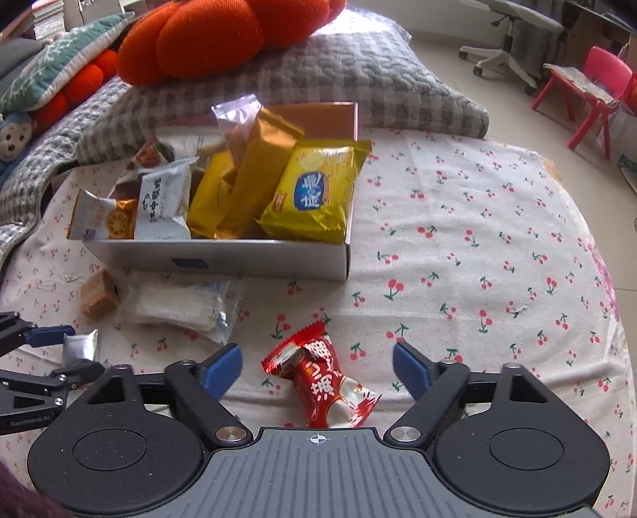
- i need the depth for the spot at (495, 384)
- About 7.7 centimeters
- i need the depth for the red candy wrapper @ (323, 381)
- About 15.6 centimeters
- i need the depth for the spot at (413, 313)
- About 20.5 centimeters
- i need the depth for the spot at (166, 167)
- About 23.2 centimeters
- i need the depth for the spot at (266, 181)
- About 20.6 centimeters
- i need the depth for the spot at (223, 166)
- About 23.8 centimeters
